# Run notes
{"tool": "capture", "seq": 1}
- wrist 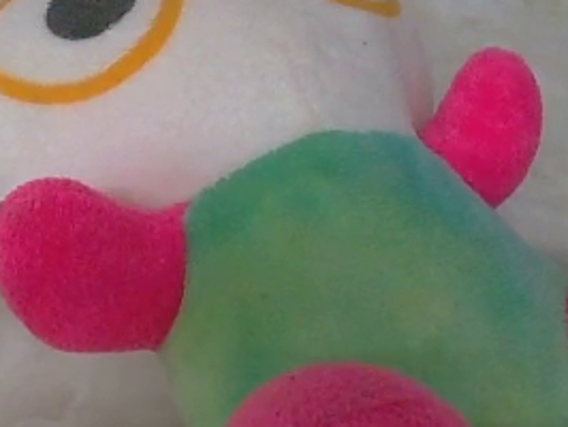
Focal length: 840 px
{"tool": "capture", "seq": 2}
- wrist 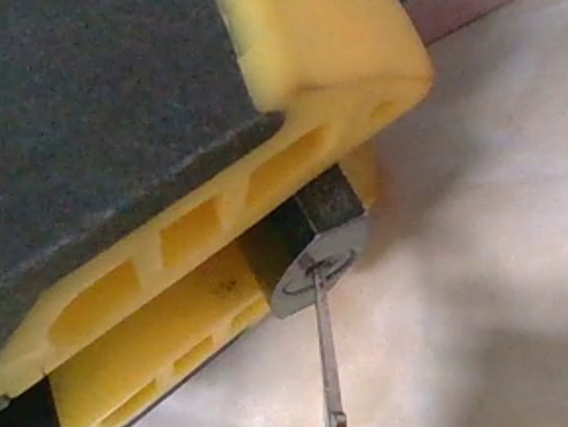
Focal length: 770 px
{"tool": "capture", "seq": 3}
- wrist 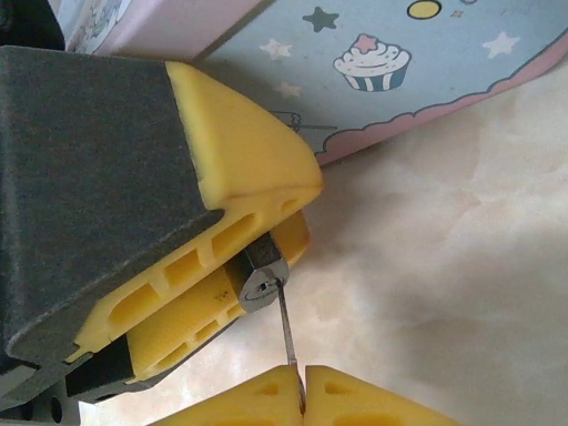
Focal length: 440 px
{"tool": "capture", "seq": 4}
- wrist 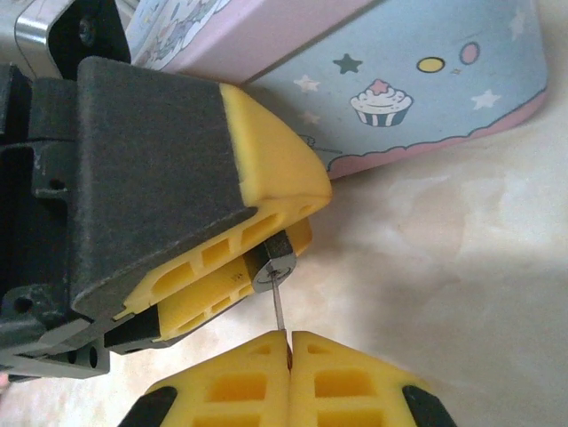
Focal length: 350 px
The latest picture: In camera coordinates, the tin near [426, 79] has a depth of 9.4 centimetres.
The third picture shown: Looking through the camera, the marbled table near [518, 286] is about 9.6 centimetres away.
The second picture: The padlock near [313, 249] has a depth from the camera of 10.5 centimetres.
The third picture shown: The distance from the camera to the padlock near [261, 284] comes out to 11.5 centimetres.
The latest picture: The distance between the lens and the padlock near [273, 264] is 10.7 centimetres.
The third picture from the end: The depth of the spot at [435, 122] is 12.8 centimetres.
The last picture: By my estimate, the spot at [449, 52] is 8.6 centimetres from the camera.
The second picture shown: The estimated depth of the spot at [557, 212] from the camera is 10.6 centimetres.
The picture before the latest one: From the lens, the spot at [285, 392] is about 7.7 centimetres away.
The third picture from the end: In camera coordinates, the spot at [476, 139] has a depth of 12.1 centimetres.
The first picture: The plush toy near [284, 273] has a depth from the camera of 15.0 centimetres.
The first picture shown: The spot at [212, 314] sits 15.3 centimetres from the camera.
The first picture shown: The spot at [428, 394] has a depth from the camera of 11.4 centimetres.
